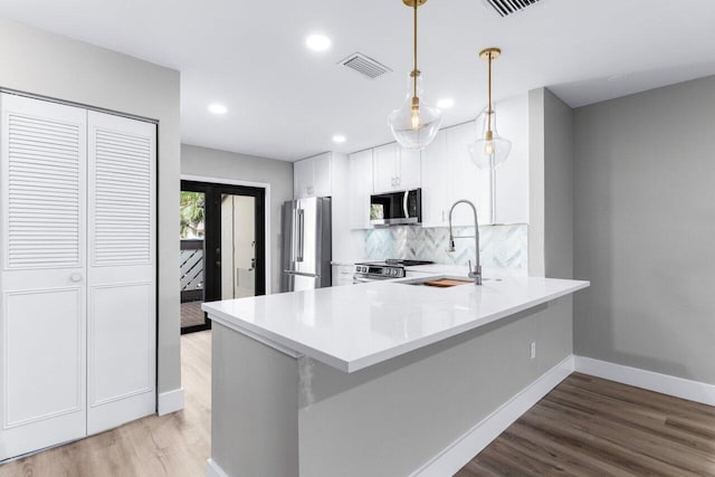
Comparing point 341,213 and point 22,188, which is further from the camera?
point 341,213

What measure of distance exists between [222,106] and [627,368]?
4.26m

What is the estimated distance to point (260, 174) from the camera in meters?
5.29

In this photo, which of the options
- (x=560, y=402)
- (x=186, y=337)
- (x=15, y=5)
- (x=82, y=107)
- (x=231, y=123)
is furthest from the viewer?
(x=186, y=337)

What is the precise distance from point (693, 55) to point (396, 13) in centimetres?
209

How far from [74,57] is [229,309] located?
1953 mm

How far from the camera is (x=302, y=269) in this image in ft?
16.5

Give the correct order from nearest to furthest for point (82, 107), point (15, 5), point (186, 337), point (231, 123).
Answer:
point (15, 5)
point (82, 107)
point (231, 123)
point (186, 337)

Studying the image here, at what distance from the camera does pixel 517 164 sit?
3.17 meters

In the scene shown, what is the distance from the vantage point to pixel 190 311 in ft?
16.3

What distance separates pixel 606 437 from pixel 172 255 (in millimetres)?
3117

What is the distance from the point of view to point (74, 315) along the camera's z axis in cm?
222

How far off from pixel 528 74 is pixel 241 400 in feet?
9.39

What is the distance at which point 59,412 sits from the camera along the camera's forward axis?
7.08ft

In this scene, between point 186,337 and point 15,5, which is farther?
point 186,337

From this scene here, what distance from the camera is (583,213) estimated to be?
339cm

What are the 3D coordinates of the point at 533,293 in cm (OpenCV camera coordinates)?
(94, 29, 195)

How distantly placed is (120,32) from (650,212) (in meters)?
4.07

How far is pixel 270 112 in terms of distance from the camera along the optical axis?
138 inches

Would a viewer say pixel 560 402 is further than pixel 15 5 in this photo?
Yes

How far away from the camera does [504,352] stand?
231cm

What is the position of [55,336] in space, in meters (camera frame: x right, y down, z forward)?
(-1.79, 0.58, 2.15)

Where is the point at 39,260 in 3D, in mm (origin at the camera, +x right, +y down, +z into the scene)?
(-1851, 130, 2115)
